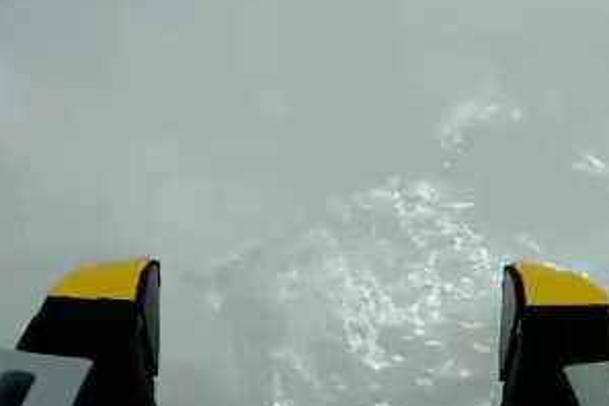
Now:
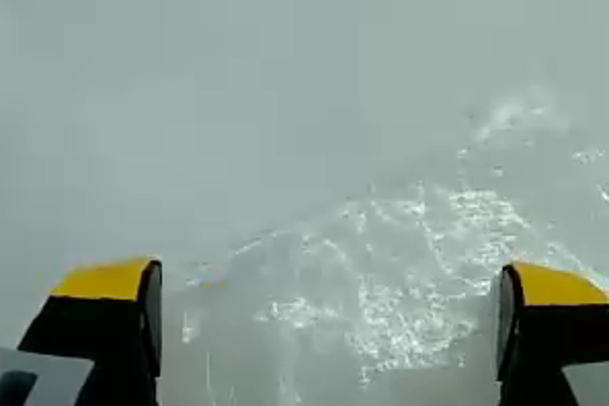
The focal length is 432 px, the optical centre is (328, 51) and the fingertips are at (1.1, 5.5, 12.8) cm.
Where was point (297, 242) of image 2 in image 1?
[290, 252]
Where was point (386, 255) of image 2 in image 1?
[378, 260]
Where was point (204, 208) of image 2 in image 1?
[207, 228]
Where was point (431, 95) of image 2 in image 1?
[414, 113]
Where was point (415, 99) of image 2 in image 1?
[400, 118]
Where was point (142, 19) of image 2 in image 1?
[151, 61]
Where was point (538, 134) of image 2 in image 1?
[513, 138]
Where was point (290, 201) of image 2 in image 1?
[284, 216]
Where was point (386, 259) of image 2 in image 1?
[378, 264]
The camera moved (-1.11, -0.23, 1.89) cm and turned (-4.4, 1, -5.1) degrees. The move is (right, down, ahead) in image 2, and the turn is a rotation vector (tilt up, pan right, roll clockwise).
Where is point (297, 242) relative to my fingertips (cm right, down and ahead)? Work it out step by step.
Match in image 1: (290, 252)
Lens distortion: too large to triangulate
Estimated depth ≈ 14.2 cm
Right of the camera ≈ -1.1 cm
Down from the camera ≈ 6.8 cm
From the fingertips = (right, down, depth) − fingertips = (-1.1, 6.8, 14.2) − (1.1, 5.5, 12.8) = (-2.2, 1.3, 1.4) cm
Between the fingers? maybe
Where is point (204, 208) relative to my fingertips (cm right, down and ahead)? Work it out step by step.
Match in image 1: (207, 228)
Lens distortion: too large to triangulate
Estimated depth ≈ 15.6 cm
Right of the camera ≈ -4.9 cm
Down from the camera ≈ 6.1 cm
From the fingertips = (right, down, depth) − fingertips = (-4.9, 6.1, 15.6) − (1.1, 5.5, 12.8) = (-6.0, 0.6, 2.8) cm
Between the fingers? no
